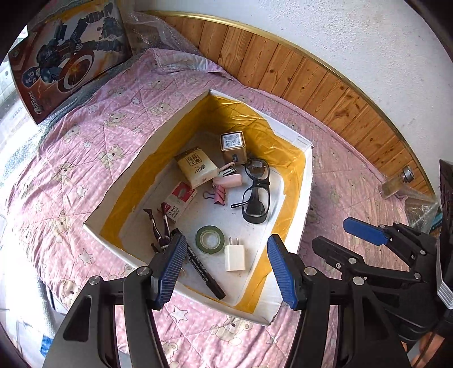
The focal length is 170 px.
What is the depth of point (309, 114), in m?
0.553
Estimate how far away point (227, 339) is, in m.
0.209
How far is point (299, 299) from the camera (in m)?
0.061
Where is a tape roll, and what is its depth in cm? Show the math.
Position in the image: (209, 239)
Endpoints: (195, 239), (224, 239)
Apparent size = 224 - 195 = 29 px
Actual size ≈ 4.8 cm
Depth = focal length × actual size / apparent size = 170 × 4.8 / 29 = 28.1 cm
